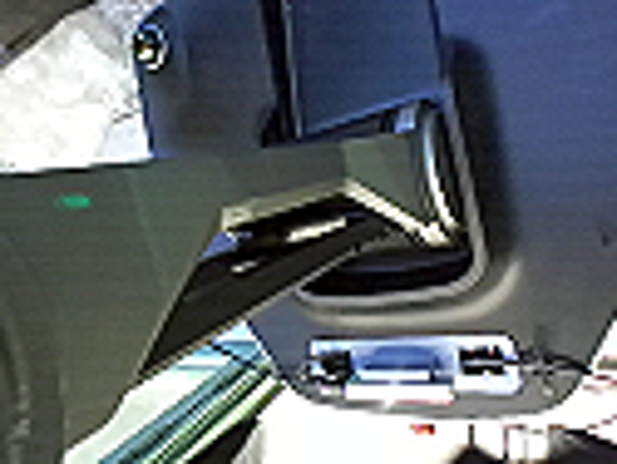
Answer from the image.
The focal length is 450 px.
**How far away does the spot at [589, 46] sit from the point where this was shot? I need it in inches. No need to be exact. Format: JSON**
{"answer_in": 13}

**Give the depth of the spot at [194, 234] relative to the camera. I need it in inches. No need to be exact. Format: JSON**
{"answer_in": 7}

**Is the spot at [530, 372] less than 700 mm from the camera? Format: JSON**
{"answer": true}

